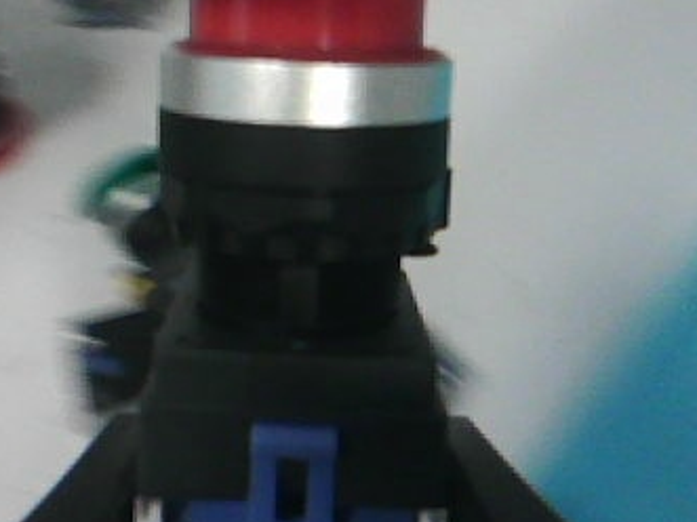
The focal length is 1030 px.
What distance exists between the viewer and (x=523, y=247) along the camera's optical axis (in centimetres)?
38.3

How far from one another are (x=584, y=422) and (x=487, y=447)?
0.837 ft

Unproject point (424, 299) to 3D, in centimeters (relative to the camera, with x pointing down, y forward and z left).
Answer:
(1.4, 37.2, -2.7)

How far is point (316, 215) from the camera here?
9.0 centimetres

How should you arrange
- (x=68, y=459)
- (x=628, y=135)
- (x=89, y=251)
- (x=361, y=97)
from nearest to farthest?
(x=361, y=97) → (x=68, y=459) → (x=89, y=251) → (x=628, y=135)

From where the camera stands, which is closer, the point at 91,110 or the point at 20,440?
the point at 20,440

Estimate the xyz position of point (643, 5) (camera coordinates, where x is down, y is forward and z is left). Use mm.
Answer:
(-106, 436, -121)

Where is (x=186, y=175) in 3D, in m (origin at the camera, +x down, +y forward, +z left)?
(-0.008, 0.093, 0.015)

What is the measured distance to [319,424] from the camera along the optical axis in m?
0.091

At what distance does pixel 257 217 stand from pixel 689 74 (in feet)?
1.203

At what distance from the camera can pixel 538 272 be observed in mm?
379

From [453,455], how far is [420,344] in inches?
0.50

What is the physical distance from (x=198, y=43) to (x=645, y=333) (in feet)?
0.980

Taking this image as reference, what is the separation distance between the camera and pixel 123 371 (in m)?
0.280

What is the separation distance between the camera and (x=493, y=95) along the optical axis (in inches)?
16.24

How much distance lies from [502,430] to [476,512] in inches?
10.45

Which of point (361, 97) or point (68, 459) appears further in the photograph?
point (68, 459)

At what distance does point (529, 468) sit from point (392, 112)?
0.900 ft

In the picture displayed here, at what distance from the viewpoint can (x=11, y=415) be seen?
34.1cm

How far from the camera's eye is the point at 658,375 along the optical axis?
0.359 m

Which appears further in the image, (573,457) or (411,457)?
(573,457)

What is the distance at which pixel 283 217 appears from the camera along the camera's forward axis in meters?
0.090

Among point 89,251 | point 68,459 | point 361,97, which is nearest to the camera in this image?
point 361,97
